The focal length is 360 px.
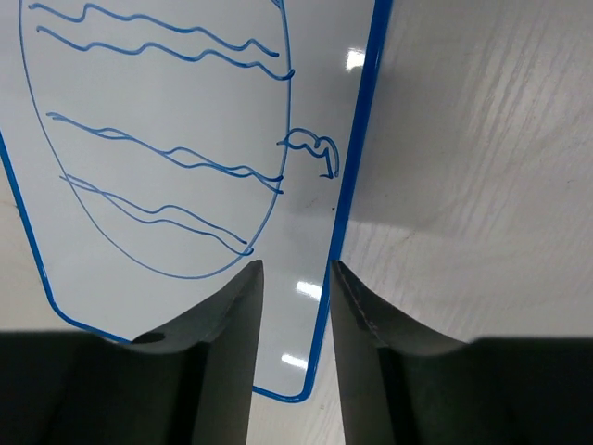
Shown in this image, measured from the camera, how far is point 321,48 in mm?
138

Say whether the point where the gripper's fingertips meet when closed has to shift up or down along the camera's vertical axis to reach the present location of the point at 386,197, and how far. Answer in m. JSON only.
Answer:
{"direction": "up", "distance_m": 0.031}

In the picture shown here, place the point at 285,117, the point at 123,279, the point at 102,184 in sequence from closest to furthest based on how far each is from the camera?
the point at 285,117 → the point at 102,184 → the point at 123,279

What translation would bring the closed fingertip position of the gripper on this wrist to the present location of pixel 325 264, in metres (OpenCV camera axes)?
(0.016, 0.001, 0.036)

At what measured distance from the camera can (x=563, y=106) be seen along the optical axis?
0.126 meters

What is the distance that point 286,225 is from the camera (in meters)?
0.180

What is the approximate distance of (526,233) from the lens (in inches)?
5.86

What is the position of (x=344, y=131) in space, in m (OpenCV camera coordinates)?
(0.019, -0.040, 0.151)

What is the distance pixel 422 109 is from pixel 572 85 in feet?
0.160

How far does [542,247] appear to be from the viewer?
0.150m

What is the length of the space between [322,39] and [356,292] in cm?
9.6

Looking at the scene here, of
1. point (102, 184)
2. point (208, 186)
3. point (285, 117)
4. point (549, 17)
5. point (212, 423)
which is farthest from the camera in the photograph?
point (102, 184)

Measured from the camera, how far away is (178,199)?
193 millimetres

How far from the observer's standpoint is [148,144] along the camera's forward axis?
0.182 meters

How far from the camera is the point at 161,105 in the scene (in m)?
0.170

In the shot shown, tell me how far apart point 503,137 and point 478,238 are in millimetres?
44

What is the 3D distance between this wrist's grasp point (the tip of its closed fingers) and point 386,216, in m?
0.049

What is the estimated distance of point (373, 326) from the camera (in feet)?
0.266

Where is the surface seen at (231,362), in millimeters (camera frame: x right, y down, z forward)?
(-16, 32, 86)

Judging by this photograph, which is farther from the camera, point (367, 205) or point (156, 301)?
point (156, 301)

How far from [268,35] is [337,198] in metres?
0.073

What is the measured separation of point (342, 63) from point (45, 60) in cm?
15.0

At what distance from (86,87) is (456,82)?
0.560 ft

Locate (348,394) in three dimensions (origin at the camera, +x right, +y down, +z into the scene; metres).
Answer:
(0.014, 0.045, 0.097)

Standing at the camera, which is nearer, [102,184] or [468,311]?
[468,311]

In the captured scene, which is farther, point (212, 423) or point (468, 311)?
point (468, 311)

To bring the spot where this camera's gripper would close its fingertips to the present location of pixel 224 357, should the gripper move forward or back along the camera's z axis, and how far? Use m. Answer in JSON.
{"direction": "back", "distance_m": 0.070}
